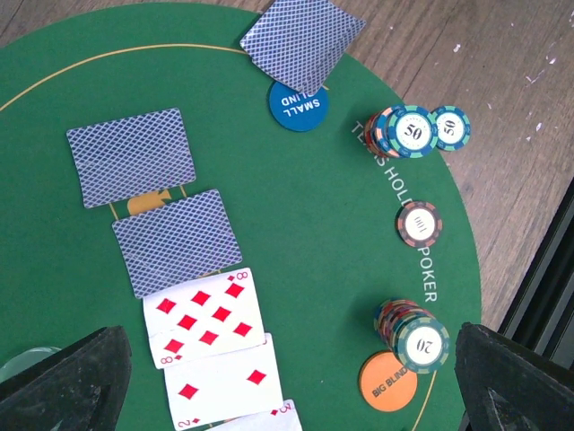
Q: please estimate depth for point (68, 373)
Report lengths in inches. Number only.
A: 2.7
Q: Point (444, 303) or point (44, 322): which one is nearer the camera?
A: point (44, 322)
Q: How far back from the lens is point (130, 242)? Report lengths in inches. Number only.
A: 10.6
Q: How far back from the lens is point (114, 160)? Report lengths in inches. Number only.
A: 10.7
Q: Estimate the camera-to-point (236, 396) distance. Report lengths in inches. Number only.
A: 10.6
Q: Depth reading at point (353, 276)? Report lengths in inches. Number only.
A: 11.5
